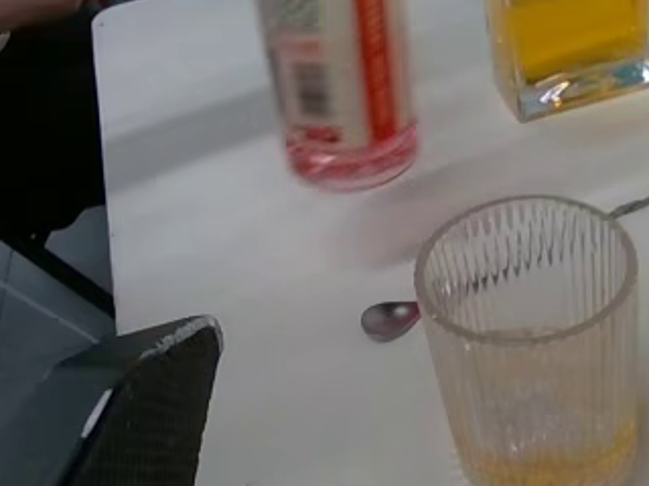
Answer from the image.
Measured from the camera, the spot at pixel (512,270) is 27.3 cm away.
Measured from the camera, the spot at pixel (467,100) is 49.0 cm away.
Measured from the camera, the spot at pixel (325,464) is 30.9 cm away.
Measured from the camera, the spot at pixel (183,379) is 9.2 cm away.
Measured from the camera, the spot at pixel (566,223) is 26.1 cm away.
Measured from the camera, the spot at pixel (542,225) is 26.5 cm away.
